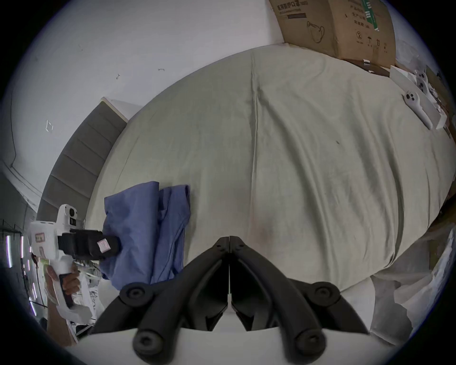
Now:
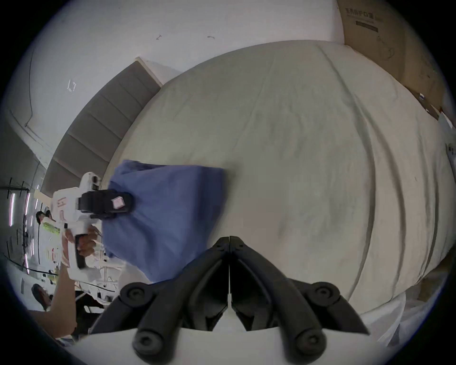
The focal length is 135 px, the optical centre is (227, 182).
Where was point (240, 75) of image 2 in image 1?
[176, 105]
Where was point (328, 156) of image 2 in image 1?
[213, 156]
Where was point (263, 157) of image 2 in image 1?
[171, 172]
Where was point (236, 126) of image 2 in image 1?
[161, 152]
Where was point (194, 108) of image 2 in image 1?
[142, 142]
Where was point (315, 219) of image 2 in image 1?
[198, 210]
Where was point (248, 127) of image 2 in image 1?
[167, 151]
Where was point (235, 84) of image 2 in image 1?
[170, 114]
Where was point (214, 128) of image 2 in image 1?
[150, 157]
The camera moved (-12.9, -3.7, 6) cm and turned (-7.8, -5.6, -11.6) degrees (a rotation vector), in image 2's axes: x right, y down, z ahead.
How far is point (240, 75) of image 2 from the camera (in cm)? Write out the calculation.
Same point in image 1: (176, 105)
Lens distortion: too large to triangulate
Depth by eye: about 35.1 cm
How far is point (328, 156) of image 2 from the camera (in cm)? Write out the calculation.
Same point in image 1: (213, 156)
Lens distortion: too large to triangulate
Depth by eye: about 15.2 cm
